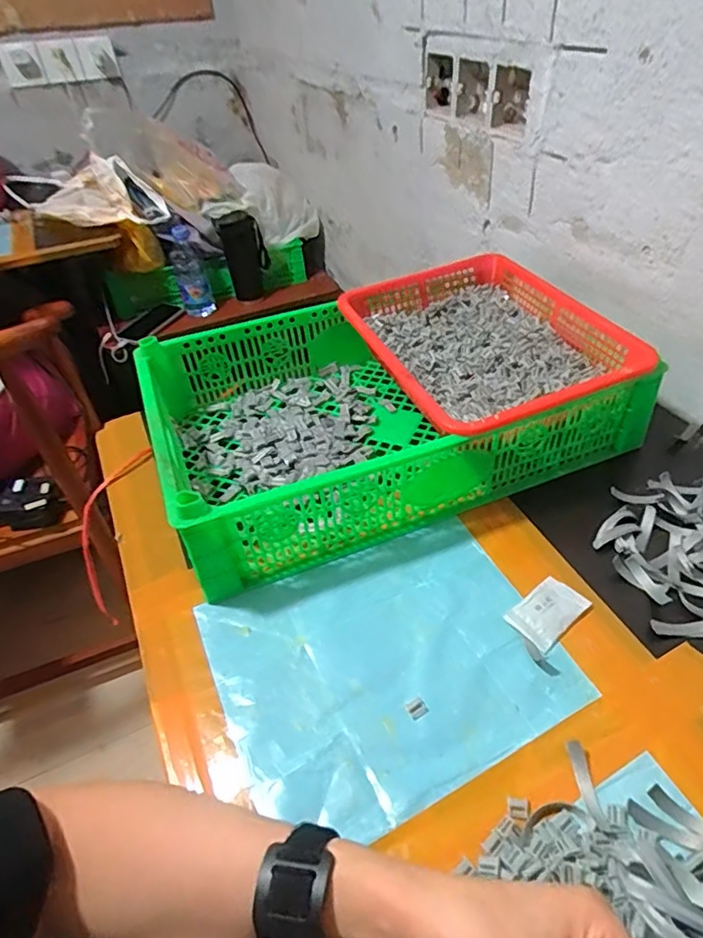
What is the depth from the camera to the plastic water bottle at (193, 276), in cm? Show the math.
Edge pixels: (174, 225), (205, 317)
True size parallel to the image plane ≈ 22.1 cm
Size in the image = √((205 - 174)² + (317 - 225)²) = 97 px
Focal length ≈ 560 px
Depth = focal length · true size / size in the image = 560 · 22.1 / 97 = 127.6 cm
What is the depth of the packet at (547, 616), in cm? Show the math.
Edge pixels: (576, 591), (527, 643)
True size parallel to the image plane ≈ 5.7 cm
Size in the image = √((576 - 527)² + (643 - 591)²) = 71 px
Depth = focal length · true size / size in the image = 560 · 5.7 / 71 = 45.0 cm
